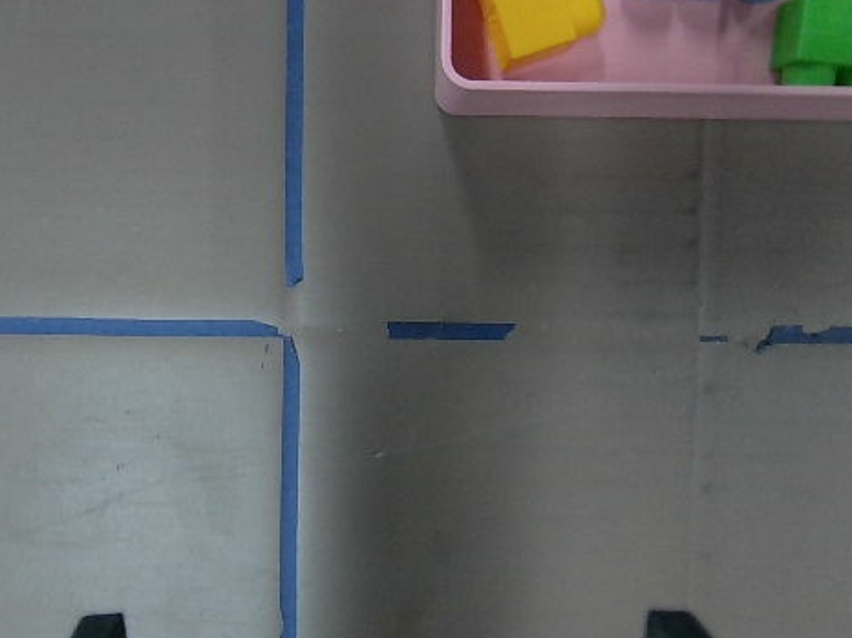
Operator: what depth is the green block at
Robot: 45.4cm
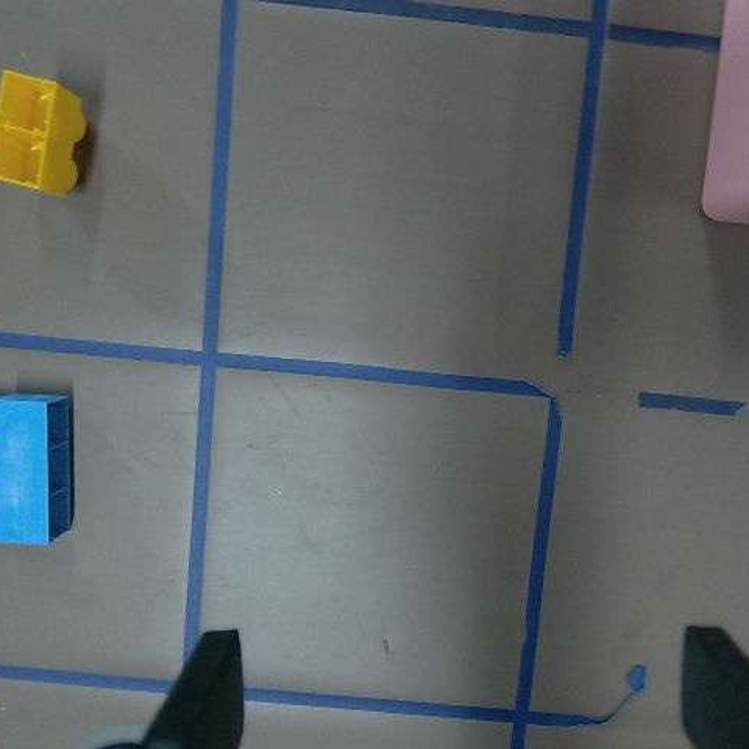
Operator: what depth is the blue block at
Robot: 46.5cm
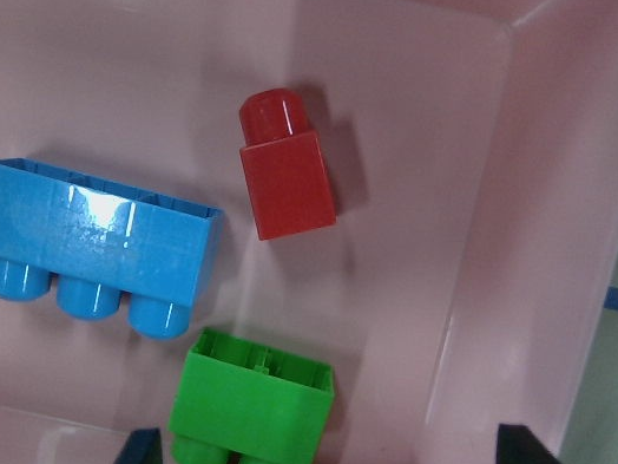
Operator: what depth is the red block at (281, 156) at
Robot: 20.7cm
